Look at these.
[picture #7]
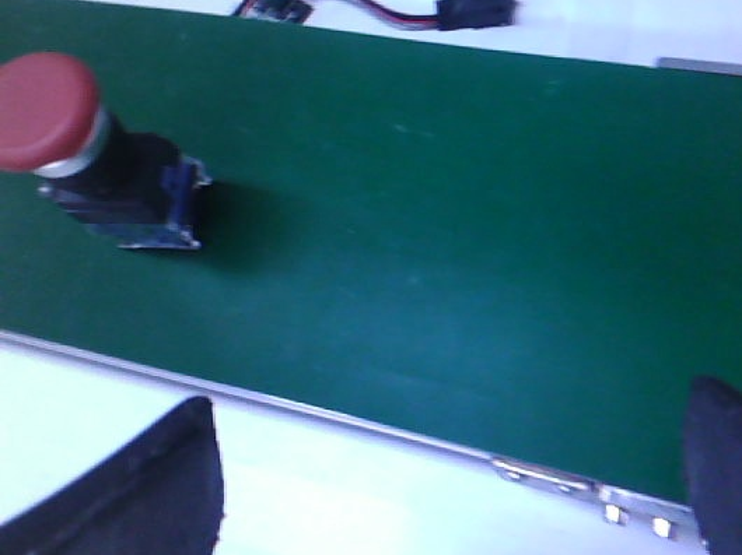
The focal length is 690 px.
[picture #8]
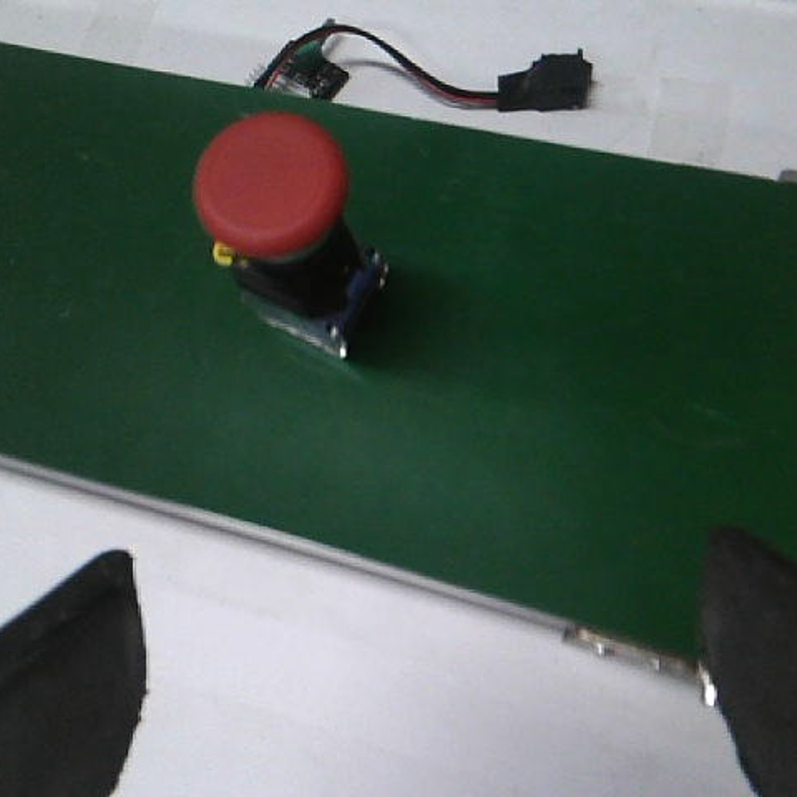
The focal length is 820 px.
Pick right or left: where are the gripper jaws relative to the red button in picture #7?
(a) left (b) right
b
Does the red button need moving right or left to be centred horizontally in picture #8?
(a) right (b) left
a
